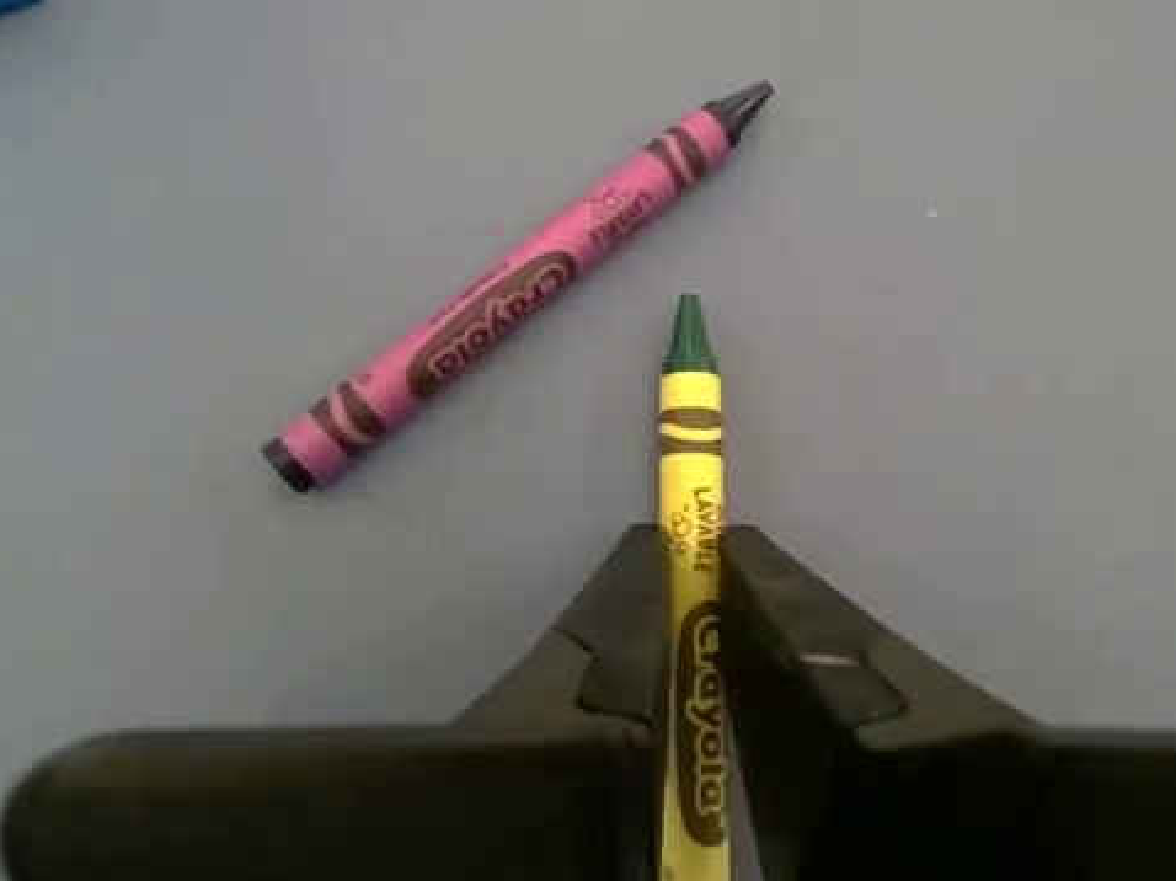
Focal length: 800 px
<question>Swiping on a touchscreen showing this image from the yellow crayon near (x=692, y=431) straight over to the pink crayon near (x=512, y=291), would the swipe go right or left? Format: JSON</question>
<answer>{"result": "left"}</answer>
<question>If the pink crayon near (x=512, y=291) were nudged slightly to the left from the camera's view, would the pink crayon near (x=512, y=291) and the yellow crayon near (x=692, y=431) end up further apart or closer together? Format: JSON</question>
<answer>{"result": "further apart"}</answer>
<question>If this image loads line by line from the bottom up, which of the yellow crayon near (x=692, y=431) or the pink crayon near (x=512, y=291) appears on screen first? Format: JSON</question>
<answer>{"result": "the yellow crayon"}</answer>
